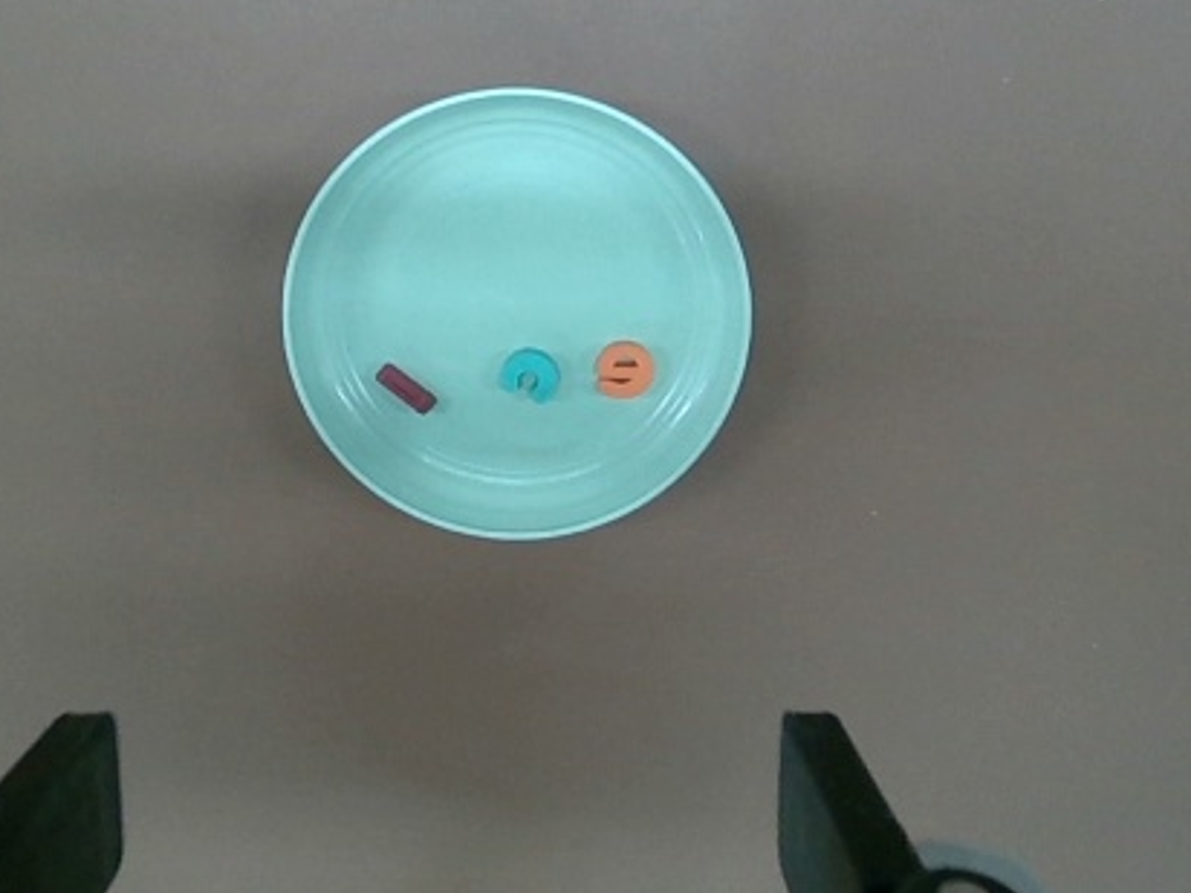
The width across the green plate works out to 0.20 m.
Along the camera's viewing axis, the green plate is 0.48 m out.
